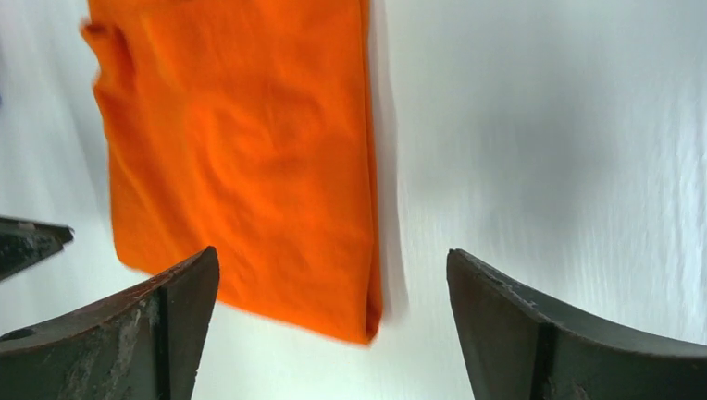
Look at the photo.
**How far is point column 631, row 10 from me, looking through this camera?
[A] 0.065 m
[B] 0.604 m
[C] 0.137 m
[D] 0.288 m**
C

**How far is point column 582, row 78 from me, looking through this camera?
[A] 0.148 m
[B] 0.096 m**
A

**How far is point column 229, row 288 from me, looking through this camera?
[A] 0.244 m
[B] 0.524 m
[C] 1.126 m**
A

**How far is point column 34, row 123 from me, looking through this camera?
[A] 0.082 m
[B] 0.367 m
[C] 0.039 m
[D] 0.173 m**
B

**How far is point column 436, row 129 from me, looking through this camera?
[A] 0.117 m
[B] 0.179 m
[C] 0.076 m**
B

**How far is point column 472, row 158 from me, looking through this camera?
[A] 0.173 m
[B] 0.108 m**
A

